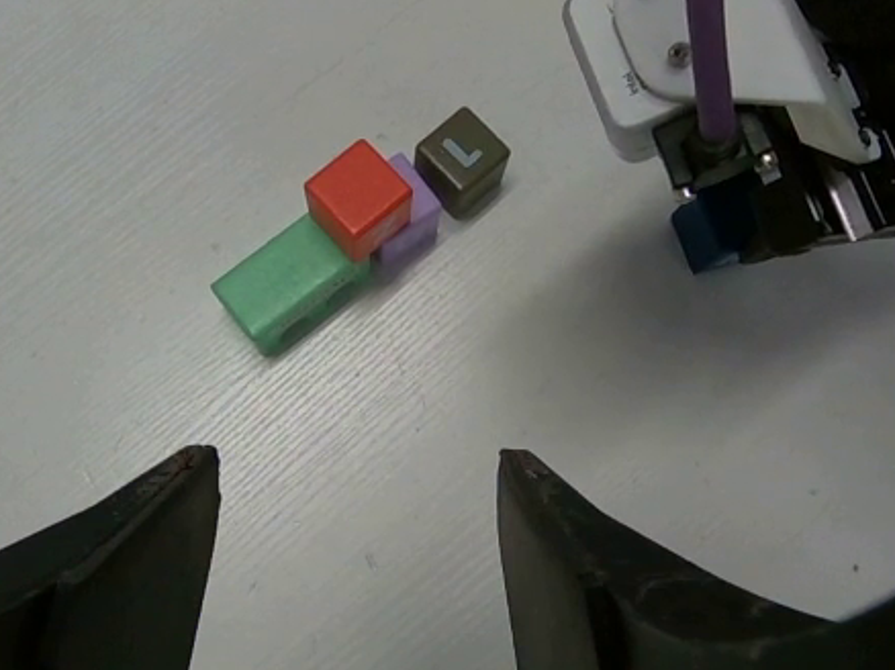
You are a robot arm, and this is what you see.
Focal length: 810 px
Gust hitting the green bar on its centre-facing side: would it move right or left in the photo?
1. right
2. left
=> 2.
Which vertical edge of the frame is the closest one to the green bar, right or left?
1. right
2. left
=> 2.
